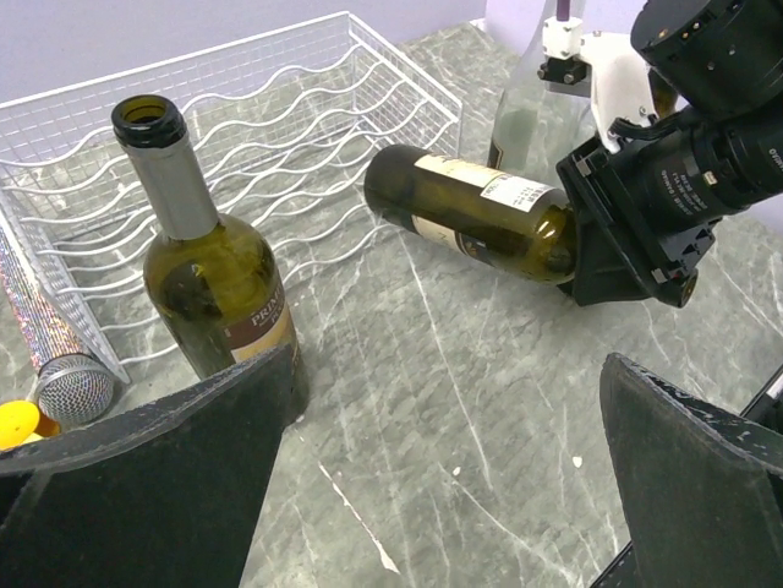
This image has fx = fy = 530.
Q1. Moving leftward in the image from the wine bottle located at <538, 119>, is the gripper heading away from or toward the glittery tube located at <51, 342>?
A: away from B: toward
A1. B

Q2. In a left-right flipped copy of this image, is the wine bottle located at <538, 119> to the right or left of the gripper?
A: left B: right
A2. A

